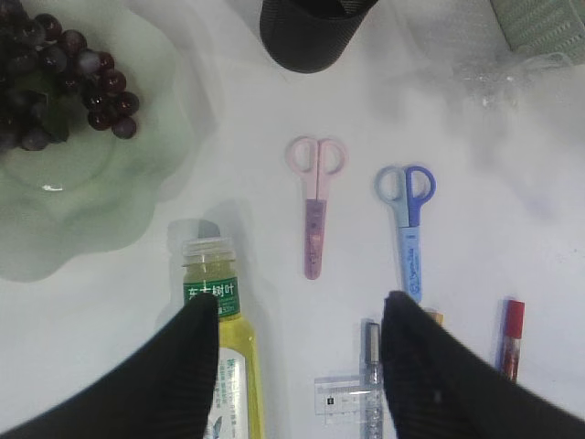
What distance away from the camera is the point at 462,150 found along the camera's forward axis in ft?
1.371

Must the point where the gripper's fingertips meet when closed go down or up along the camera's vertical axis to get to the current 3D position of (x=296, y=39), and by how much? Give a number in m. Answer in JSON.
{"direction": "up", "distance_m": 0.157}

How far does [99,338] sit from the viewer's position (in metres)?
0.357

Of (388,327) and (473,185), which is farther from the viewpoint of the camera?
(473,185)

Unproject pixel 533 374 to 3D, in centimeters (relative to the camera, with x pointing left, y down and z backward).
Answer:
(-21.8, 15.4, -41.2)

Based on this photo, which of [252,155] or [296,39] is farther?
[252,155]

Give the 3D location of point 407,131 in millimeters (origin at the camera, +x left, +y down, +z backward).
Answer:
(-104, -67, -411)

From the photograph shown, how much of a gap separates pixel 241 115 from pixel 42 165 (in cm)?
16.2

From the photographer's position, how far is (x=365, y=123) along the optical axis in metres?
0.405

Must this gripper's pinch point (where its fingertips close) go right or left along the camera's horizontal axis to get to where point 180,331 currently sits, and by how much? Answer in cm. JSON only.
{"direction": "left", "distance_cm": 2.6}

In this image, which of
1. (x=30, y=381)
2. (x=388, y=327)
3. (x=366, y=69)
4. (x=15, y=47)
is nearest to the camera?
(x=388, y=327)

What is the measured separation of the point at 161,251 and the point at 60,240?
2.91 inches

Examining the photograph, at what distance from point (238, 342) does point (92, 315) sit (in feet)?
0.409

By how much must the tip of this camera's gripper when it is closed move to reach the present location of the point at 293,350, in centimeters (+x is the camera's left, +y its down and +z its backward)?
(0.2, 9.1, -25.9)

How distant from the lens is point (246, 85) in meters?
0.391

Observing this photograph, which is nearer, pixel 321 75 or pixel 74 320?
pixel 74 320

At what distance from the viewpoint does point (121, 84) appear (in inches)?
13.48

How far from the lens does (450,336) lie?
0.092 meters

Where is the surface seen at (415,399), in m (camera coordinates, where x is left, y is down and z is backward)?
(-0.025, 0.040, -0.093)

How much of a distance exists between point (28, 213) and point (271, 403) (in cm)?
24.6

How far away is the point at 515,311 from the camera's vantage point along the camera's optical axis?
15.91 inches

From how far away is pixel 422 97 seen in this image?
41.5cm

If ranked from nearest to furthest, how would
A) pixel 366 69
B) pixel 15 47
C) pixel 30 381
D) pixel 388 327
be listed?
pixel 388 327 → pixel 15 47 → pixel 30 381 → pixel 366 69

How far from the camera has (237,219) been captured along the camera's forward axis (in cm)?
38.1

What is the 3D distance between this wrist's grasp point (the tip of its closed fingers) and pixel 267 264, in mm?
263

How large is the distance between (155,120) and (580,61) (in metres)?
0.360

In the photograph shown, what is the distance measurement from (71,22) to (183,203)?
0.157 m
